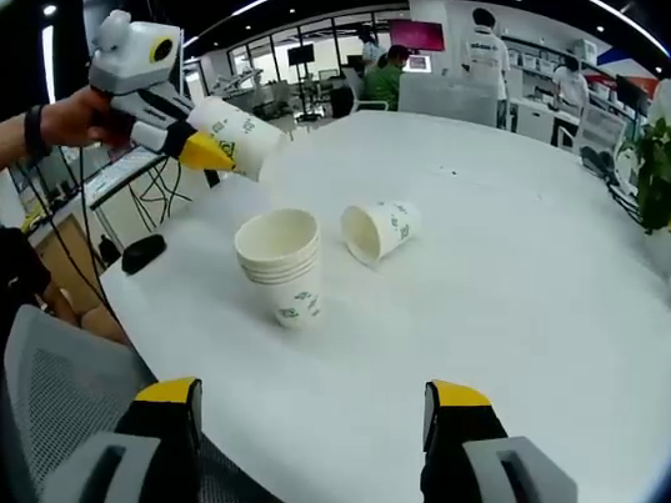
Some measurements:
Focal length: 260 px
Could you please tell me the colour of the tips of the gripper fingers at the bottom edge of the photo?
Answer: The tips of the gripper fingers are yellow.
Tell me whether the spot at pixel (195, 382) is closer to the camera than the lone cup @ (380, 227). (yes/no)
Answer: yes
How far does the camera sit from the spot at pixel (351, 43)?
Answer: It's 3.488 m away.
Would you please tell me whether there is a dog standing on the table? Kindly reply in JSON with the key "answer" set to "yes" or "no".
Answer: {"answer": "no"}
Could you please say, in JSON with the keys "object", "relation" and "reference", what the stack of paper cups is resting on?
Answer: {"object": "stack of paper cups", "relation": "on", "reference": "white table"}
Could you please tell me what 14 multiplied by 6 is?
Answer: 14 multiplied by 6 is 84.
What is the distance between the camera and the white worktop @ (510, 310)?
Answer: Looks like 0.249 m.
